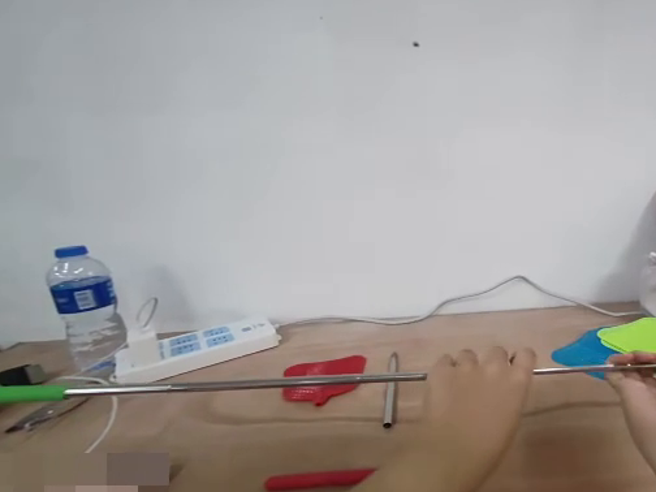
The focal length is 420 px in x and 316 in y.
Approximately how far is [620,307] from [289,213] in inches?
23.76

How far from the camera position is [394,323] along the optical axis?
0.75 metres

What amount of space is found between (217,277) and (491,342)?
19.15 inches

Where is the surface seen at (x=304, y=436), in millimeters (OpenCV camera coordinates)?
(-15, 260, 492)

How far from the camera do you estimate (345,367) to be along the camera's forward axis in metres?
0.61

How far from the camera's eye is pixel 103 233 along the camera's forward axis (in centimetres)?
86.8

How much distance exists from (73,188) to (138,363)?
0.40 metres

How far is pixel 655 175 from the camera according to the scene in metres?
0.56

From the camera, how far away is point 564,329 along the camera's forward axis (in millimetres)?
580

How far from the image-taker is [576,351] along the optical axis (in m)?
0.52

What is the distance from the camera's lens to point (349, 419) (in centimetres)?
50.3

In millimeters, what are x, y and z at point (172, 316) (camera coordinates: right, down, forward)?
(-247, 157, 876)

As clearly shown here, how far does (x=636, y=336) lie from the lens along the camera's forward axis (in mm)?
503

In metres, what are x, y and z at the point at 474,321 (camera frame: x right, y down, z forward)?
(0.246, 0.174, 0.688)

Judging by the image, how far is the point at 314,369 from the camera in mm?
635
